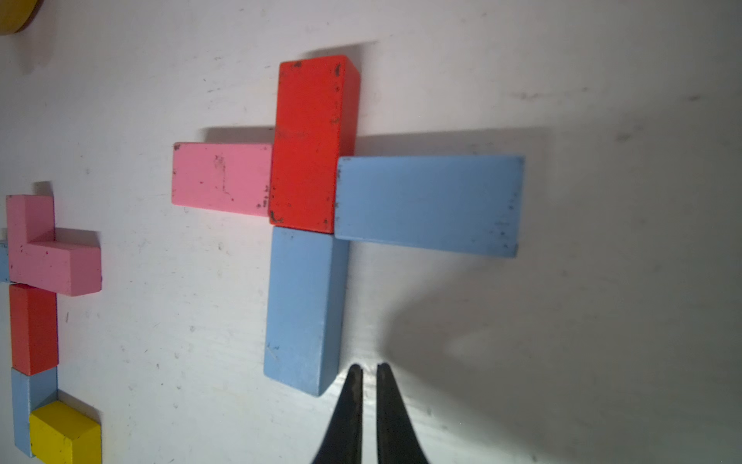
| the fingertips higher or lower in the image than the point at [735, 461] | higher |
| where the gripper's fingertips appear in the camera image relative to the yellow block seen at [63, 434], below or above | above |
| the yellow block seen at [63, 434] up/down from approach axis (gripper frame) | 0.11 m down |
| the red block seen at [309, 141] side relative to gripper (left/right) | left |
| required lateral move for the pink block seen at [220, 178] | left |
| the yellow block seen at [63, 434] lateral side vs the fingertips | left |
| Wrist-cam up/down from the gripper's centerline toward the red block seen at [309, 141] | up |
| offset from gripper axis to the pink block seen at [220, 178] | 0.07 m left, 0.05 m up |
